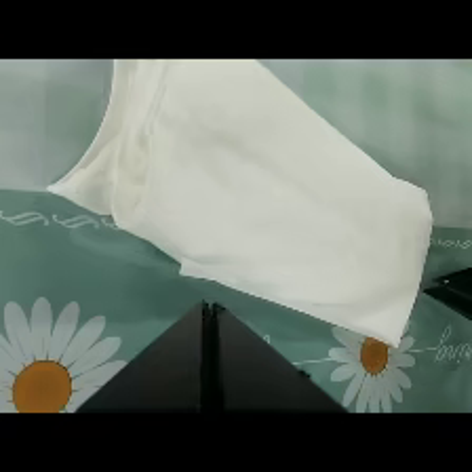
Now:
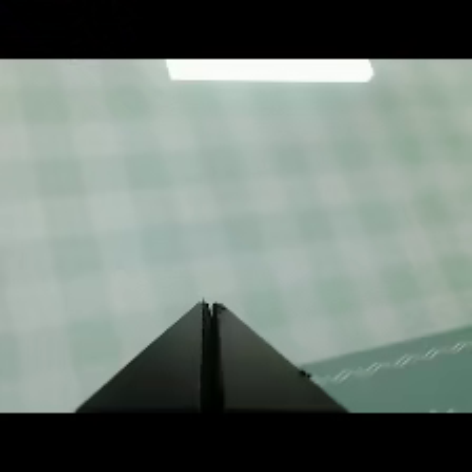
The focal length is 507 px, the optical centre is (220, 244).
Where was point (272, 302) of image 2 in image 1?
[258, 132]
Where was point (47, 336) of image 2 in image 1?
[16, 79]
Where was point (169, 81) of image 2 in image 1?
out of view
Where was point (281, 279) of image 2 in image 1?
[269, 113]
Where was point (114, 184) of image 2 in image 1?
out of view
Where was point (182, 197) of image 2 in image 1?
out of view
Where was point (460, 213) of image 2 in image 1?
[432, 116]
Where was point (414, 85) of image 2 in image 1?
out of view
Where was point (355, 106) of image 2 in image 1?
out of view
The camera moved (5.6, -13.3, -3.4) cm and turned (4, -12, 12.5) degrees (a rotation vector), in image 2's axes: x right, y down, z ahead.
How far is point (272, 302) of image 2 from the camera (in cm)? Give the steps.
Same point in image 1: (258, 132)
Lens distortion: small
Corrected for the turn = (258, 132) rotated by (-4, 12, -12.5) degrees = (344, 148)
Disparity in y = 148 - 302 = -154 px
Pixels from centre = 148 - 244 = -96 px
Depth = (focal length × move down - pixels from centre × move ahead) / disparity = (507 × (-13.3) - (-96) × (-3.4)) / (-154) = (-6743.1 - 326.4) / (-154) = -7069.5 / (-154) = 45.9 cm
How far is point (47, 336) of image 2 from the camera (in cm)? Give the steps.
Same point in image 1: (16, 79)
Lens distortion: small
Corrected for the turn = (16, 79) rotated by (-4, 12, -12.5) degrees = (109, 159)
Disparity in y = 159 - 336 = -177 px
Pixels from centre = 159 - 244 = -85 px
Depth = (focal length × move down - pixels from centre × move ahead) / disparity = (507 × (-13.3) - (-85) × (-3.4)) / (-177) = (-6743.1 - 289) / (-177) = -7032.1 / (-177) = 39.7 cm
